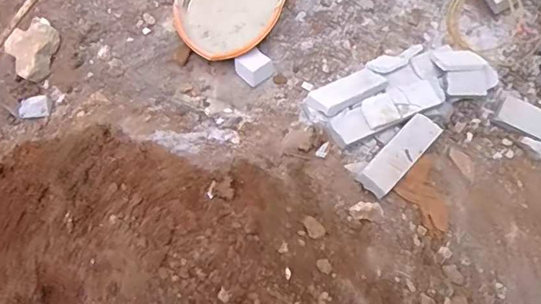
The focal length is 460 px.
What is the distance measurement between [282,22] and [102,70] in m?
0.70

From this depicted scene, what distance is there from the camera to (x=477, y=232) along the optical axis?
5.076 ft

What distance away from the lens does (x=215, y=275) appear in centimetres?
140.4

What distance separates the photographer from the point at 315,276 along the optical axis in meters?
1.47

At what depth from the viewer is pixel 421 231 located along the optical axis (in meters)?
1.50

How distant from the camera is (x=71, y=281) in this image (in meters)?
1.35

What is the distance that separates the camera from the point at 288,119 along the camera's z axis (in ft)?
5.36

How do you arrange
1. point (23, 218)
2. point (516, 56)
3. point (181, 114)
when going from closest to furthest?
point (23, 218) < point (181, 114) < point (516, 56)

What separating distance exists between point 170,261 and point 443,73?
1.15 m

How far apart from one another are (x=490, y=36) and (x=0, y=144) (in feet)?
6.01

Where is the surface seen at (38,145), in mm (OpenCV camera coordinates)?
(-773, -20, 1463)

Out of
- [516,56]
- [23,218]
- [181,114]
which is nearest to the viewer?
[23,218]

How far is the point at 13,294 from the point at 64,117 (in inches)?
23.49

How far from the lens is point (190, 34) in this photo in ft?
5.62

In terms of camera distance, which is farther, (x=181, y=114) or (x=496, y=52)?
(x=496, y=52)

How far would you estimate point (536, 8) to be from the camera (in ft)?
5.86

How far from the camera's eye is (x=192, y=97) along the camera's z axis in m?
1.68

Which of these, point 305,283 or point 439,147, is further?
point 439,147

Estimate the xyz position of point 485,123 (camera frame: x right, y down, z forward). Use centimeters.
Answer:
(79.1, -10.4, 178.1)

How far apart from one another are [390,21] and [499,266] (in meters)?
0.96

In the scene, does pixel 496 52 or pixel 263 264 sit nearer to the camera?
pixel 263 264

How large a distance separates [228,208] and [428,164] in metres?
0.66

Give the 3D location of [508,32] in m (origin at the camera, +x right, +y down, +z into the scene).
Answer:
(0.880, -0.444, 1.813)
